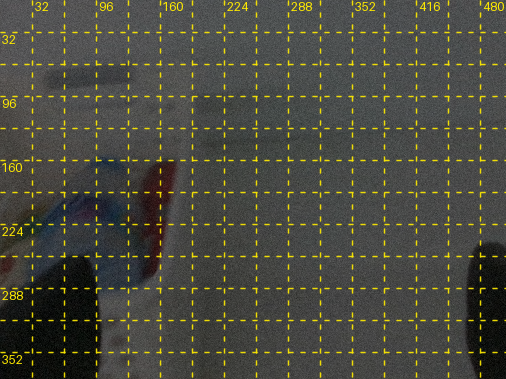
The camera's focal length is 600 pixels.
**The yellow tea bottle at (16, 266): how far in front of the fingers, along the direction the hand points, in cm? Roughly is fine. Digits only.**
27

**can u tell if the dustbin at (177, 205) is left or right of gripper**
left

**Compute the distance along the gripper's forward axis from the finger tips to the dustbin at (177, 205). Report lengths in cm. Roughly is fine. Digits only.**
18

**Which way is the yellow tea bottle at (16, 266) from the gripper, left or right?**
left

